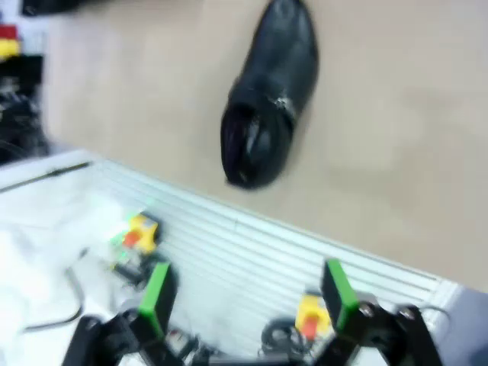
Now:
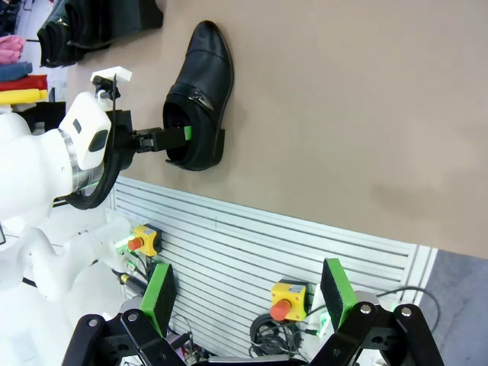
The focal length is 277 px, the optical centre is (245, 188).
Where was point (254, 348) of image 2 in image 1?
[264, 350]
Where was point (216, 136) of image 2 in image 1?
[286, 150]
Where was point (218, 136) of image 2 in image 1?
[287, 148]
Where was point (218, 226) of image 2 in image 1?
[237, 227]
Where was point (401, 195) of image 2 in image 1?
[467, 242]
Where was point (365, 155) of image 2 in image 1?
[448, 200]
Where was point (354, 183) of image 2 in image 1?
[429, 225]
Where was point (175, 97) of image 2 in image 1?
[249, 95]
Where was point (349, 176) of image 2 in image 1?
[427, 218]
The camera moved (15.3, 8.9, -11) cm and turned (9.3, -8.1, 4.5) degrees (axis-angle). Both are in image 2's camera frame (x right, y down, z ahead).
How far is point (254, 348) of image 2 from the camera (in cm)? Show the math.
Match in image 1: (264, 350)
Lens distortion: too large to triangulate
Depth by eye ≈ 68.7 cm
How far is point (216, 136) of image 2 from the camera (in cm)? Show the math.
Match in image 1: (286, 150)
Lens distortion: small
Without the rotation = (286, 150) rotated by (-9.3, 8.1, -4.5) degrees = (325, 190)
Shift in x = 325 − 216 = 109 px
Pixels from centre = 325 − 245 = 80 px
Depth = (focal length × move right − pixels from centre × move ahead) ÷ shift = (277 × 15.3 − 80 × (-11)) ÷ 109 = (4238.1 − (-880)) ÷ 109 = 5118.1 ÷ 109 = 47.0 cm
